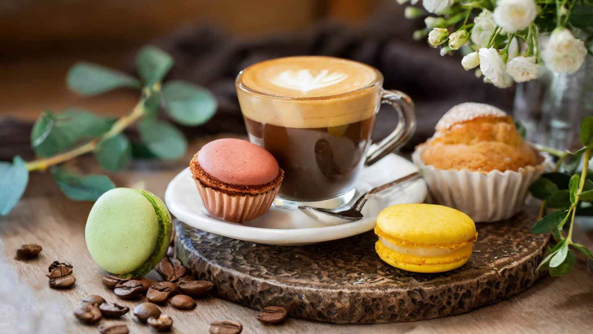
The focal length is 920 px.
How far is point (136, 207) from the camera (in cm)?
41.6
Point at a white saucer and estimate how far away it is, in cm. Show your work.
Pixel: (296, 220)
Opposite edges: (177, 218), (426, 193)
Span in pixels = sqrt((426 - 177)^2 + (218 - 193)^2) = 250 px
Physical span: about 12.0 cm
Depth = focal length * physical span / span in pixels = 920 * 12.0 / 250 = 44.2 cm
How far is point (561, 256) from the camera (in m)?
0.402
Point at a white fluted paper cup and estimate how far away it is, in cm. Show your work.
Pixel: (481, 188)
Opposite edges: (426, 183), (527, 190)
Span in pixels = sqrt((527 - 426)^2 + (190 - 183)^2) = 101 px
Physical span: about 5.1 cm
Depth = focal length * physical span / span in pixels = 920 * 5.1 / 101 = 46.5 cm
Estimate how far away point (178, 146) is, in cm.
56.4
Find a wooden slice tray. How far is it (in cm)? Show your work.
Pixel: (362, 275)
Opposite edges: (178, 257), (537, 275)
Span in pixels = sqrt((537 - 178)^2 + (275 - 257)^2) = 359 px
Physical span: about 16.0 cm
Depth = focal length * physical span / span in pixels = 920 * 16.0 / 359 = 41.0 cm
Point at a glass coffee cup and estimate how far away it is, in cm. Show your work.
Pixel: (319, 123)
Opposite edges: (237, 79), (381, 157)
Span in pixels = sqrt((381 - 237)^2 + (157 - 79)^2) = 164 px
Physical span: about 8.1 cm
Depth = focal length * physical span / span in pixels = 920 * 8.1 / 164 = 45.4 cm
